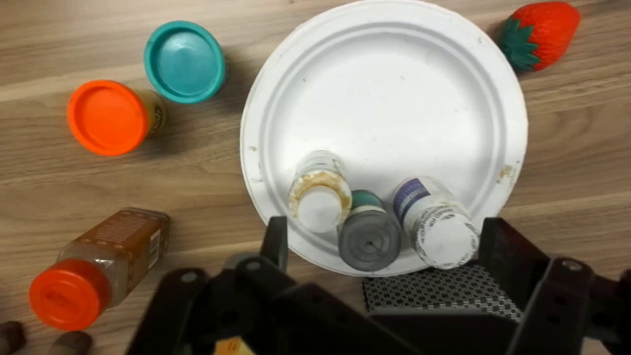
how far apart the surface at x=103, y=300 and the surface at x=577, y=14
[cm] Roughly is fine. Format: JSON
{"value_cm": 35}
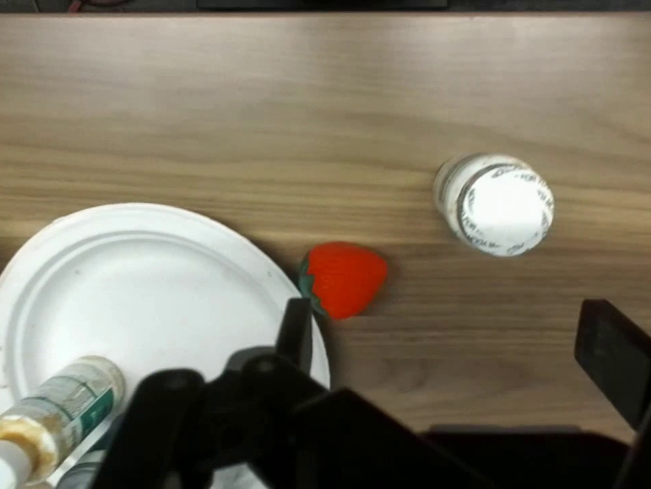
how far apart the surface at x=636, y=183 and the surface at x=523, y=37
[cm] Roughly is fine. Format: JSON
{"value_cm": 11}
